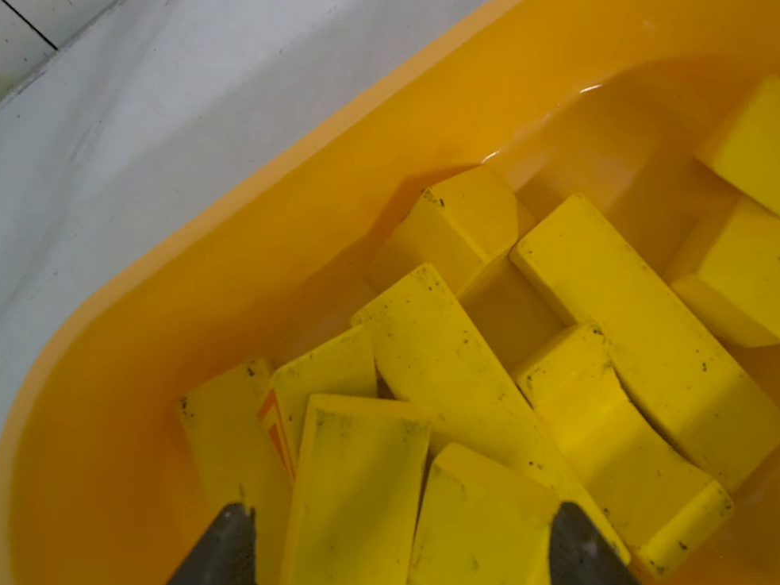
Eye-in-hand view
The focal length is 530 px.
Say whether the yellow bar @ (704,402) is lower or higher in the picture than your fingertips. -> Higher.
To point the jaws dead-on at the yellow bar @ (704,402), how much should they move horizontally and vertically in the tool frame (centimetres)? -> 9.3 cm right; 2.7 cm down.
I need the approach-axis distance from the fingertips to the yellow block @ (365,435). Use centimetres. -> 3.3 cm.
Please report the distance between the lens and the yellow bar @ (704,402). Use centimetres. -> 15.7 cm.
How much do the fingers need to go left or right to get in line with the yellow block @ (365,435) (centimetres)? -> 0.5 cm left.
